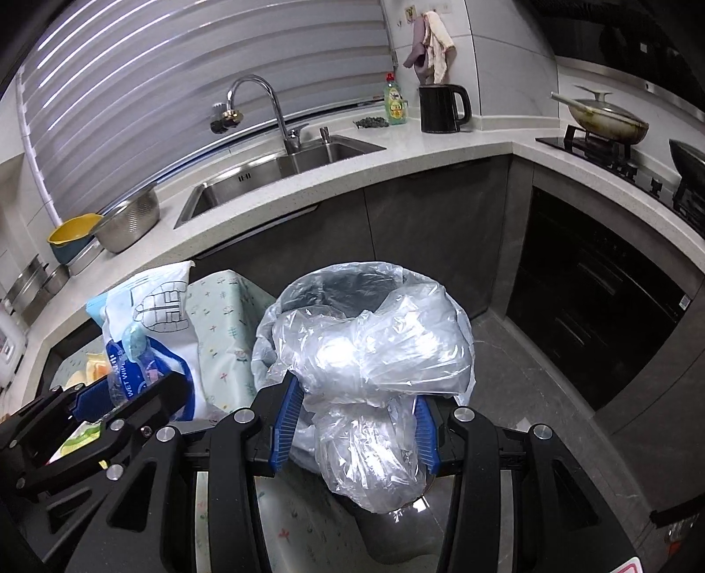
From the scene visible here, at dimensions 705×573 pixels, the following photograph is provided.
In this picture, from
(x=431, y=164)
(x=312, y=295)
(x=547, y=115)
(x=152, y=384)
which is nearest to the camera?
(x=152, y=384)

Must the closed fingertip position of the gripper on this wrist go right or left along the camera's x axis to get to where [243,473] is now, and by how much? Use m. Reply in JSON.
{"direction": "left", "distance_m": 0.029}

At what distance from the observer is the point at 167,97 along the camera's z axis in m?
0.63

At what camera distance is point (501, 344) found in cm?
103.2

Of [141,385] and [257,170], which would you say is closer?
[141,385]

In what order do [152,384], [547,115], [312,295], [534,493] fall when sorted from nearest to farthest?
[534,493] → [152,384] → [312,295] → [547,115]

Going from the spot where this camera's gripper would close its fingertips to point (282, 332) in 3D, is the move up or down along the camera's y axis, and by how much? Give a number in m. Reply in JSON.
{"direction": "up", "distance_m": 0.022}

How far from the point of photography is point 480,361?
100.8 cm

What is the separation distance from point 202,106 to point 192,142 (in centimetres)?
15.2

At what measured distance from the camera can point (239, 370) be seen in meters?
0.30

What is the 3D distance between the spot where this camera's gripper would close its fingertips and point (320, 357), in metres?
0.04

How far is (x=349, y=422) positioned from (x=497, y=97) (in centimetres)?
102.4

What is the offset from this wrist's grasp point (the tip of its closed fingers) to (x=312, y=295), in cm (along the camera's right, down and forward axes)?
(-5.8, -3.8, 24.1)

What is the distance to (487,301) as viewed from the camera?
1.09m

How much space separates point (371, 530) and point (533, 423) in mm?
681

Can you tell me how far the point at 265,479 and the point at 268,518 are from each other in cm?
4.0

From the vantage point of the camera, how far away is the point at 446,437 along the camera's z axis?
2.70 inches

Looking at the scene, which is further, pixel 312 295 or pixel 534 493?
pixel 312 295

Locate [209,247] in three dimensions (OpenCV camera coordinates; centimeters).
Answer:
(-29.6, -10.2, 49.8)

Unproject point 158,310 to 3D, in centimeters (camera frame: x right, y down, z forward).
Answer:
(-9.9, 0.7, 11.2)

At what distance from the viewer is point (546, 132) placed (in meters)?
0.71

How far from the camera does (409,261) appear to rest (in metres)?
0.76

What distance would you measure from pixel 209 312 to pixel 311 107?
0.95 meters

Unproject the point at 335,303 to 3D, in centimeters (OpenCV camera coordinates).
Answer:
(-2.6, 1.0, 39.9)

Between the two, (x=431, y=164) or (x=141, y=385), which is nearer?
(x=141, y=385)

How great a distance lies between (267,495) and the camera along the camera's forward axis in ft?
0.62

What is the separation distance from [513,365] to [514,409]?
0.20 metres
